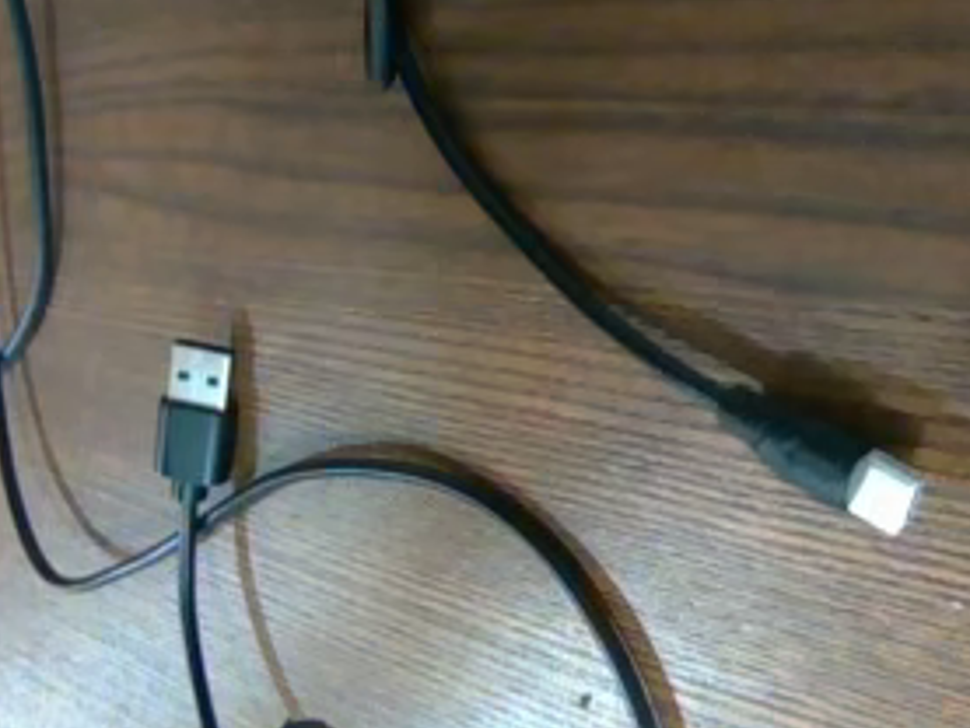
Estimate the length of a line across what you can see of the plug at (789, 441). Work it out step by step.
True size ~ 3.0 cm
Opposite edges: (717, 404), (913, 506)
Apparent size = sqrt((913 - 717)**2 + (506 - 404)**2) = 221 px
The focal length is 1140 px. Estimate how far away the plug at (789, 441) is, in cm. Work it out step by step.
Distance from the camera = focal length * true size / apparent size = 1140 * 3.0 / 221 = 15.5 cm
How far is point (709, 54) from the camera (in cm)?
14.9
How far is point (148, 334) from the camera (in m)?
0.254
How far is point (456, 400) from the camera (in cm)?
19.3
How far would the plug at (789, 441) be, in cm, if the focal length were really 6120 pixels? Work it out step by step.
Distance from the camera = focal length * true size / apparent size = 6120 * 3.0 / 221 = 83.1 cm
